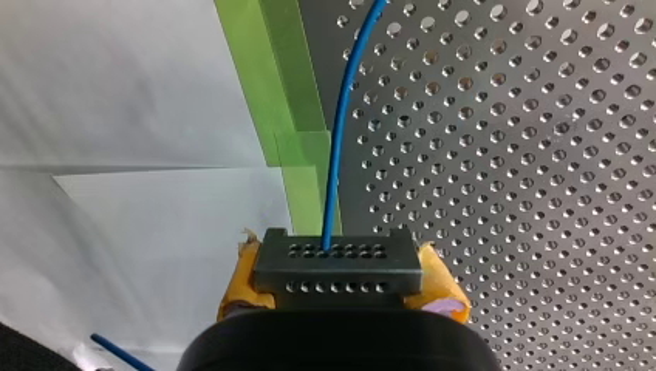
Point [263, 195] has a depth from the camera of 367 millimetres.
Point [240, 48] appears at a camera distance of 300 millimetres.
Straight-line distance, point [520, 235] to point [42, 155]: 387 millimetres.
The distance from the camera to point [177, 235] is 411 millimetres.
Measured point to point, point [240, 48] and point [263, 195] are 115 millimetres apart.
